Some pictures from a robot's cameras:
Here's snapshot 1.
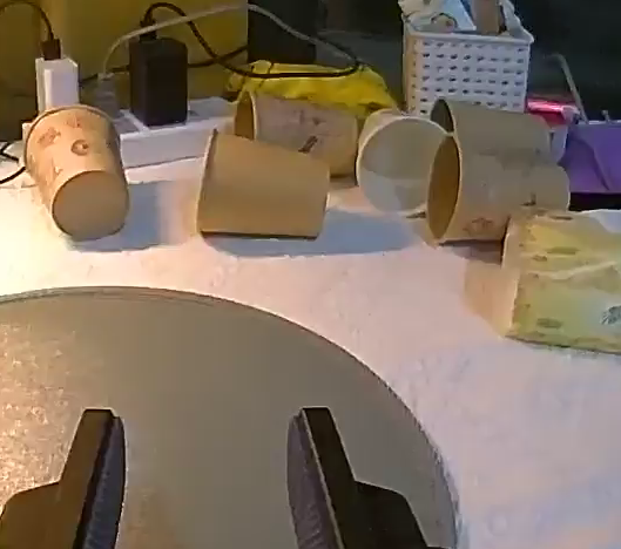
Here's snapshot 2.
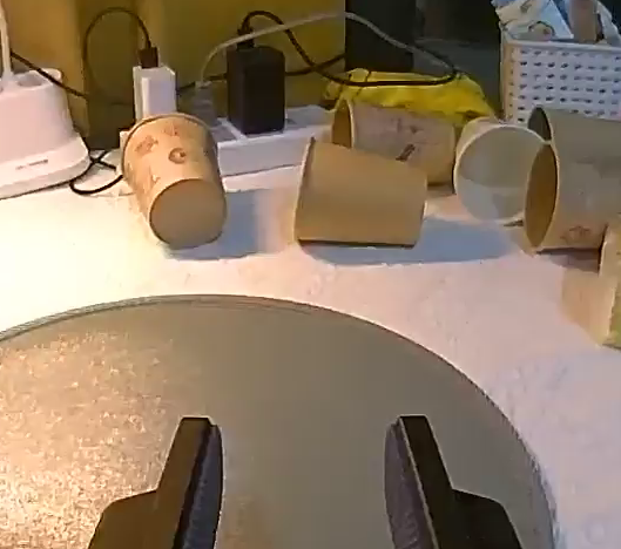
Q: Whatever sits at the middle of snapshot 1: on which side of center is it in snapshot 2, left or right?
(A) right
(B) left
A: A
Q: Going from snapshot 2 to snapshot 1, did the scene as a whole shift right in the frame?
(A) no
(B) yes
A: A
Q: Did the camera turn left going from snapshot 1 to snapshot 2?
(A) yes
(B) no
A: A
